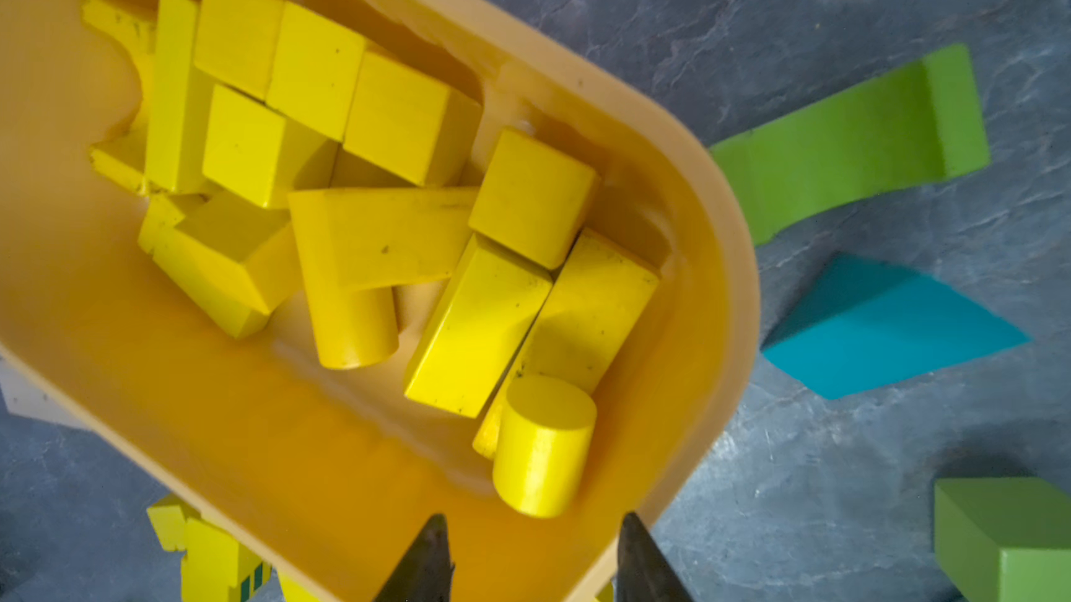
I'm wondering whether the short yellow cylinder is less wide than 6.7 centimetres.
Yes.
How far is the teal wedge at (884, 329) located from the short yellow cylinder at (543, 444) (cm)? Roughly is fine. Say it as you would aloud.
Ten centimetres.
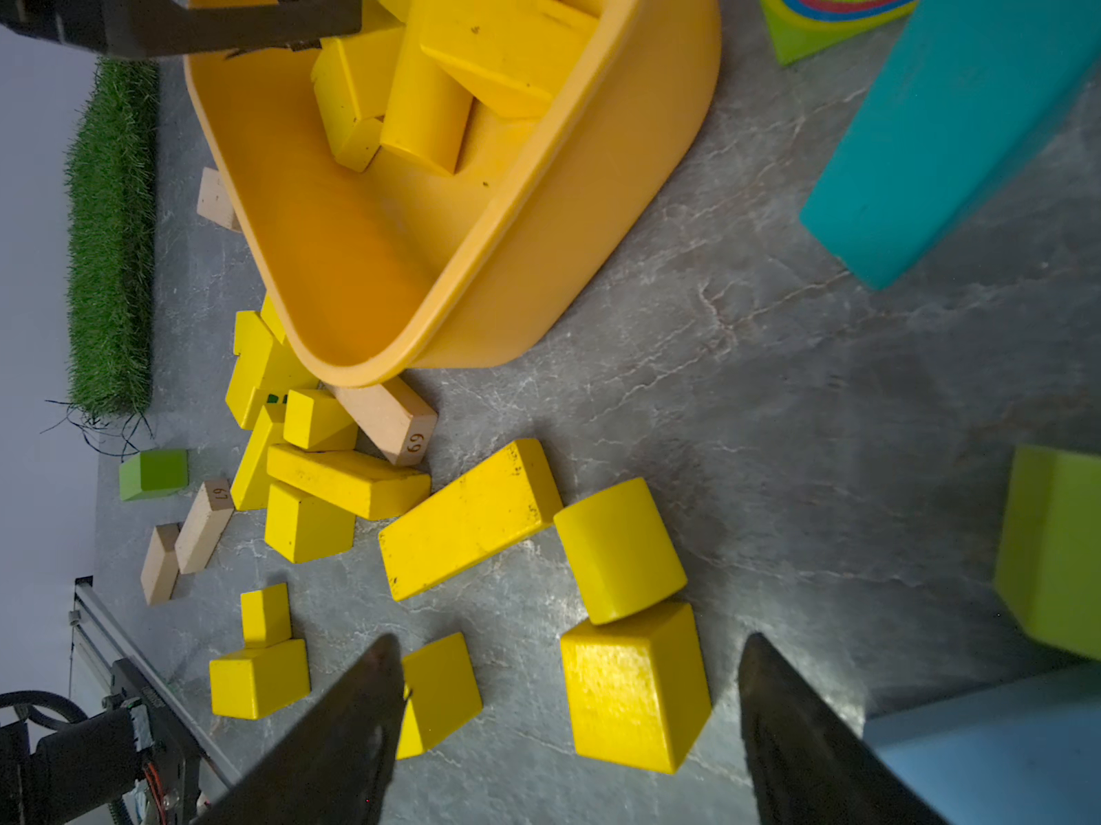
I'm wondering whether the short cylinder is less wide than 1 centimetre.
No.
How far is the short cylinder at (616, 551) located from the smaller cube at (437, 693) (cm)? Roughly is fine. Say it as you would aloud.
Ten centimetres.
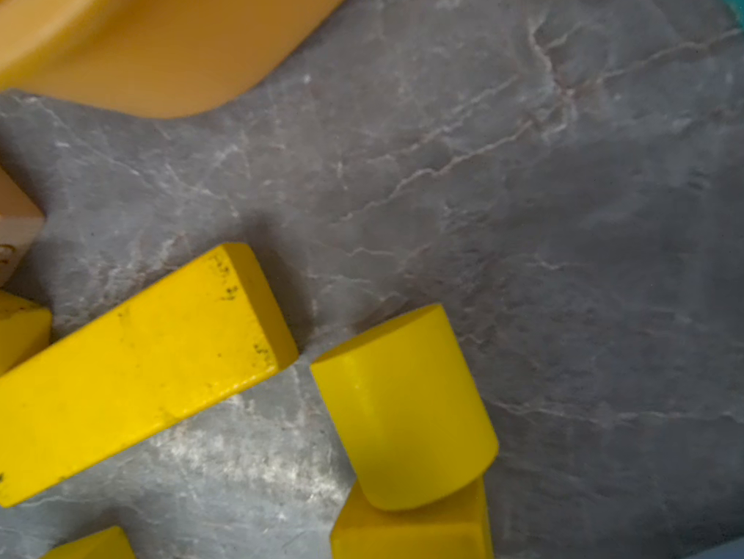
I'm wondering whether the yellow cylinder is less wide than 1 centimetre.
No.
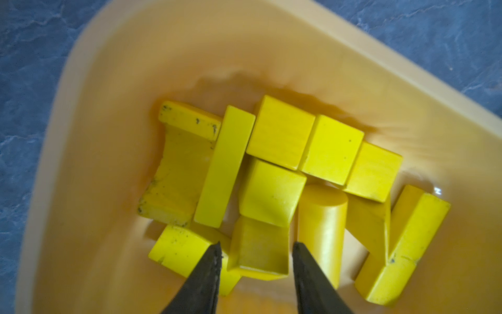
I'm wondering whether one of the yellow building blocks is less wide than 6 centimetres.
Yes.
